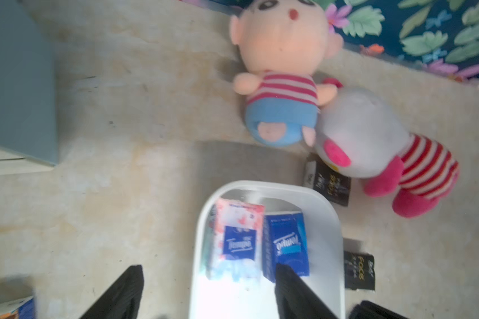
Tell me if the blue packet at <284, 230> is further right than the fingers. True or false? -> True
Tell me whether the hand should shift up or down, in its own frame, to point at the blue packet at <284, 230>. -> down
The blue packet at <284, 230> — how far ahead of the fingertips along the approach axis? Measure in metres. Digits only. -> 0.102
